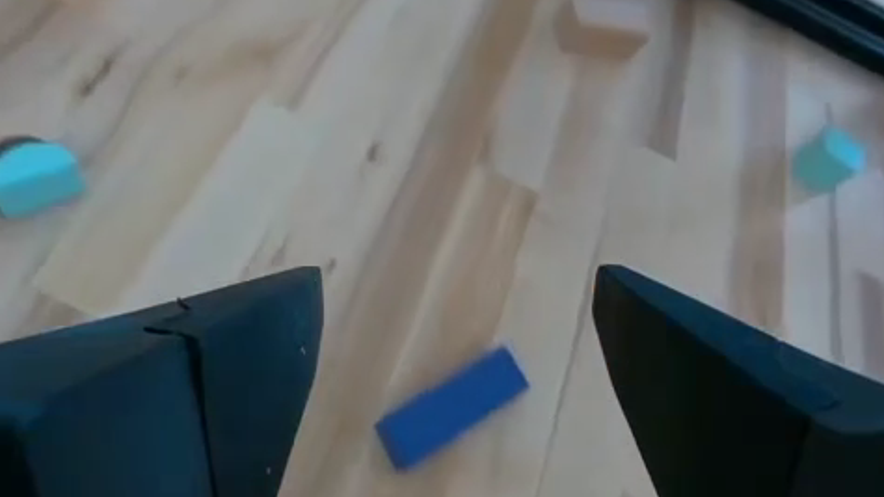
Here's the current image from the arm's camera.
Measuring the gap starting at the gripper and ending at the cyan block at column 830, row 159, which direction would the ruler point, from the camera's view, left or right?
Right.

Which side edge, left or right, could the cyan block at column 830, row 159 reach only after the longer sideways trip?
Left.

